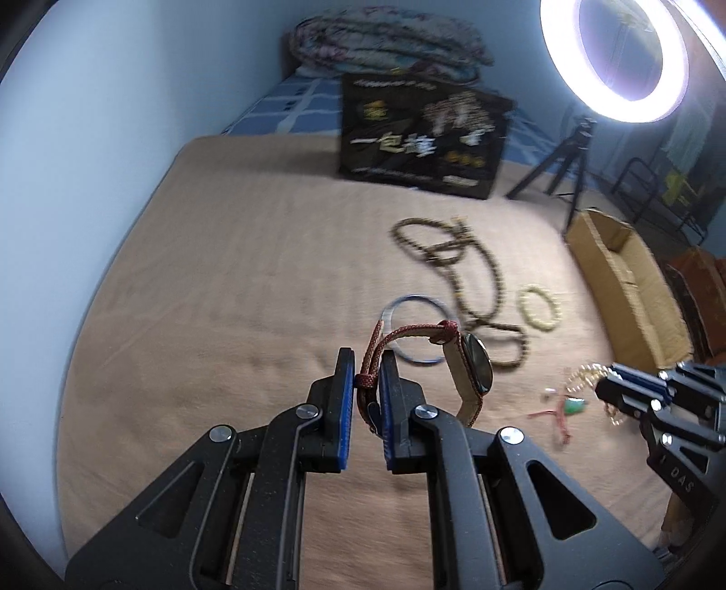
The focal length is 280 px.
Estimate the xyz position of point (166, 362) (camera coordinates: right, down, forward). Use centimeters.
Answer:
(-17.9, 6.9, 20.1)

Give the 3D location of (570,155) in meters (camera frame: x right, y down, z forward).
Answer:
(0.338, -0.214, 0.328)

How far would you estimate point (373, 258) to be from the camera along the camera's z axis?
0.966 ft

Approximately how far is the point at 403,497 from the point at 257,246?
27.7 cm

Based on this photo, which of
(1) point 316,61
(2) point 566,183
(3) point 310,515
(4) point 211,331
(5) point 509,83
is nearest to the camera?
(3) point 310,515

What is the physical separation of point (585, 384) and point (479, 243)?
21.3 cm

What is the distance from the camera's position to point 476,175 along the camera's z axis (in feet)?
1.181

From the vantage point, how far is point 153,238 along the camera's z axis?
28.0cm

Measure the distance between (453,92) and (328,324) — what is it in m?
0.320

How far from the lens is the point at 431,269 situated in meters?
0.293

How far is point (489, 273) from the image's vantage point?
29.8cm

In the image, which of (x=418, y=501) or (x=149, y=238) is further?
(x=149, y=238)

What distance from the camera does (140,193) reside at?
306 mm

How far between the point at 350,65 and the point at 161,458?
1.126 m

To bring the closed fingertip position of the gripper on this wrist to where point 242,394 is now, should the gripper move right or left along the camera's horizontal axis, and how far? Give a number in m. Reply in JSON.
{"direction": "left", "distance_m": 0.097}

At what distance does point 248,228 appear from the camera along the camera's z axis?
0.994ft

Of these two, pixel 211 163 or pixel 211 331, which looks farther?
pixel 211 163

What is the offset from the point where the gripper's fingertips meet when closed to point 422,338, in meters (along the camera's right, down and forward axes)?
(0.052, 0.012, 0.114)

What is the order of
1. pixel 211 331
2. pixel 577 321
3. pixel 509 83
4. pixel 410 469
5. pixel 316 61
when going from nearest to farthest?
1. pixel 410 469
2. pixel 211 331
3. pixel 577 321
4. pixel 316 61
5. pixel 509 83

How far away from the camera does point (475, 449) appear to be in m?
0.064

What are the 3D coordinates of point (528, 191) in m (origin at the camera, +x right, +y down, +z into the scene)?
(0.304, -0.175, 0.431)

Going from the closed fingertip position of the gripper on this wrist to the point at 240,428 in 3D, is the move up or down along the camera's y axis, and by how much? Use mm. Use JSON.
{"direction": "down", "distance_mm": 76}

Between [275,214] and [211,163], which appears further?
[211,163]

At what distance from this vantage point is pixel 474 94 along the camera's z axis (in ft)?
0.916

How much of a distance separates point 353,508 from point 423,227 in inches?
11.89

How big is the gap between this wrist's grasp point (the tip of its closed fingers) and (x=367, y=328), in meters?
0.115

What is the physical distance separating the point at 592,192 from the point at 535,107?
1.175m
